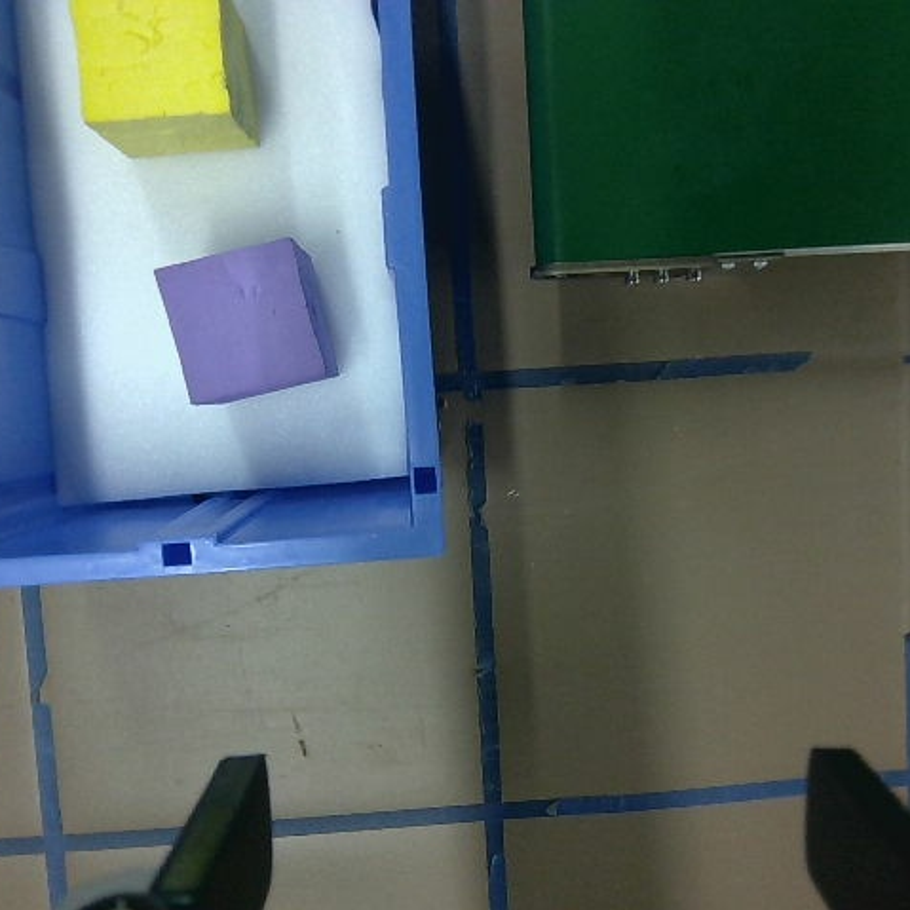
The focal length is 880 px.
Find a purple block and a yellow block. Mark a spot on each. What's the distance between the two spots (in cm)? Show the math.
Purple block: pixel (244, 312), depth ≈ 37.3 cm
Yellow block: pixel (164, 65), depth ≈ 36.4 cm
Offset in the image plane ≈ 10.6 cm
Depth offset = 37.3 - 36.4 = 0.9 cm
Straight-line distance = √(offset in the image plane² + depth offset²) = √(10.6² + 0.9²) = 10.6 cm
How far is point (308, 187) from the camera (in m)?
0.429
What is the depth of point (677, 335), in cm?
46.5
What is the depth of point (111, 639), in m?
0.471
